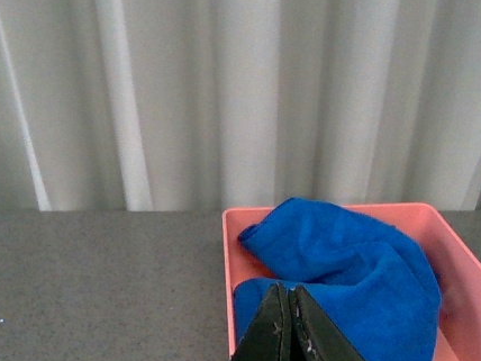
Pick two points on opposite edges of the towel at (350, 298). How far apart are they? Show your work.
Real span ≈ 19.4 cm
Edges: (255, 256), (435, 337)
Apparent span = sqrt((435 - 255)^2 + (337 - 256)^2) = 197 px
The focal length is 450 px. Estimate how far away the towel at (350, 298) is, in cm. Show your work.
Distance from the camera = focal length * real span / apparent span = 450 * 19.4 / 197 = 44.3 cm
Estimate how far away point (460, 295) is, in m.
0.445
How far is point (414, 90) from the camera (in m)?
0.640
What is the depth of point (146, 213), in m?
0.685
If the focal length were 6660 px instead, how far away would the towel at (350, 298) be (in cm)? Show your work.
Distance from the camera = focal length * real span / apparent span = 6660 * 19.4 / 197 = 655.9 cm
